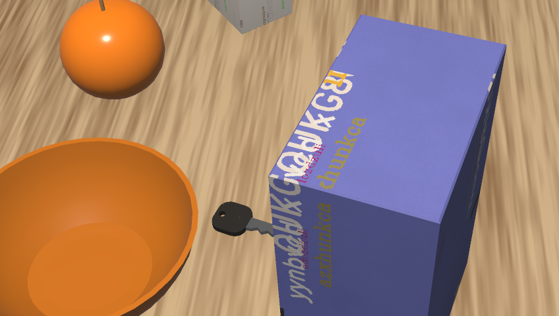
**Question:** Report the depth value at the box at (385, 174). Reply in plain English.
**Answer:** I'd say 305 millimetres.

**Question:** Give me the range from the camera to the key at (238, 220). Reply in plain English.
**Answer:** 486 millimetres or so.

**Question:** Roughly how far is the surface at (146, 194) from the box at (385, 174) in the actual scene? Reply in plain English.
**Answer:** Roughly 211 millimetres.

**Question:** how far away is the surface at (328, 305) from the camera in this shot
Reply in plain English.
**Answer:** I'd estimate 353 millimetres.

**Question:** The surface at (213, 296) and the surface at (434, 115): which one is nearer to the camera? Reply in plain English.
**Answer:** Pretty sure it's the surface at (434, 115).

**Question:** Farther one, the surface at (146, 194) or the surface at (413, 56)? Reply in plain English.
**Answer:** Probably the surface at (146, 194).

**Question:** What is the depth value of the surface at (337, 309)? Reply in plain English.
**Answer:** Approximately 352 millimetres.

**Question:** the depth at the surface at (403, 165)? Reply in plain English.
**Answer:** Looks like 308 millimetres.

